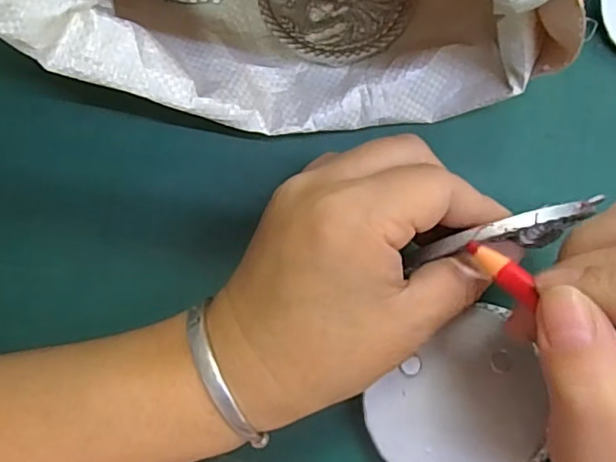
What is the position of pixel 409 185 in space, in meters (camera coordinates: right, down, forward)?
(0.031, -0.014, 0.178)

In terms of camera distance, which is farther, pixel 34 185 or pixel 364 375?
pixel 34 185

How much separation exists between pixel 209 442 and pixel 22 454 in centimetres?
6.2

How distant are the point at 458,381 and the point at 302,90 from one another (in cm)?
14.3

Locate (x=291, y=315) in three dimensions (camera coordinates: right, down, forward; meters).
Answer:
(-0.005, 0.026, 0.177)

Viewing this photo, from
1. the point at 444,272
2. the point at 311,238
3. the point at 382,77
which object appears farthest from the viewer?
the point at 382,77

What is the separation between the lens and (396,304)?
18.6 centimetres

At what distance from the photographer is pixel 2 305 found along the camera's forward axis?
0.833 feet

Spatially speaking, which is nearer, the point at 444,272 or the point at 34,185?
the point at 444,272

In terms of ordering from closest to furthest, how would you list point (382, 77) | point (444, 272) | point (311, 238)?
point (311, 238)
point (444, 272)
point (382, 77)

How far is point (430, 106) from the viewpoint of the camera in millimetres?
261

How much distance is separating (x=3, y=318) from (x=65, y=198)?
0.202ft

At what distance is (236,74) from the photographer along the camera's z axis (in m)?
0.24

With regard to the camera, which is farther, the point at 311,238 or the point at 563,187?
the point at 563,187

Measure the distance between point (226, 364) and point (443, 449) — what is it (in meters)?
0.11

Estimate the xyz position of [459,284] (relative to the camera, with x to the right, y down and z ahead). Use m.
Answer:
(0.051, 0.017, 0.199)

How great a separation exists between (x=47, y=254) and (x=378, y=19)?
18.9cm

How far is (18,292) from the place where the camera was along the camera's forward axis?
25.4 centimetres

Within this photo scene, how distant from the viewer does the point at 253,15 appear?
26.6cm

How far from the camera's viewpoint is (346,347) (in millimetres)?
181

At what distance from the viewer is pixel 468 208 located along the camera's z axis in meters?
0.19

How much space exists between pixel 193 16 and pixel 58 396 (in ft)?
0.57

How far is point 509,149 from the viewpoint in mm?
273
